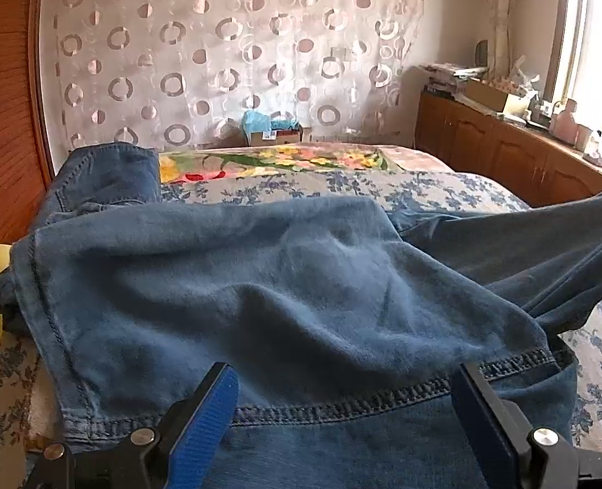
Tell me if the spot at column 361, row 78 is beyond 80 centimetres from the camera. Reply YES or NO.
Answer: YES.
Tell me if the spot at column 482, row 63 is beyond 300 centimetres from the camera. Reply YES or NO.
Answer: NO.
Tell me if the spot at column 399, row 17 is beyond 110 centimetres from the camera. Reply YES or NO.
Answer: YES.
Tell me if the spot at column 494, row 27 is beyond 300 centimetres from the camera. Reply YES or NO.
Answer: NO.
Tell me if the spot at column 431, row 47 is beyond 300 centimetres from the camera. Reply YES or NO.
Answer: NO.
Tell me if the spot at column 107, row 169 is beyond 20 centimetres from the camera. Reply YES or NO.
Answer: YES.
